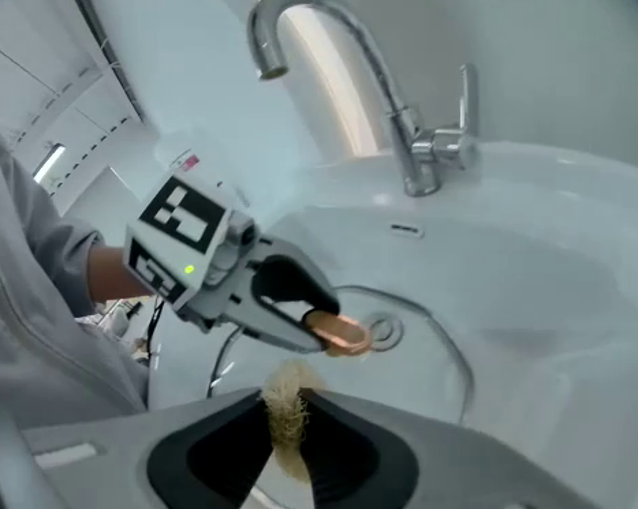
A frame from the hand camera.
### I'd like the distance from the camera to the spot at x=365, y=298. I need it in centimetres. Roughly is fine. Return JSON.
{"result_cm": 36}

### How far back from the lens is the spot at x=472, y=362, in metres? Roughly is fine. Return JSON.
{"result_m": 0.20}

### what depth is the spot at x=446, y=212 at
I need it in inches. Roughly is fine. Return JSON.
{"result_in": 9}

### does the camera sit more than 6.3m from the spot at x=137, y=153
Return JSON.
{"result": false}

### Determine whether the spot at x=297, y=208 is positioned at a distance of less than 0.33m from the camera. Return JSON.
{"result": false}

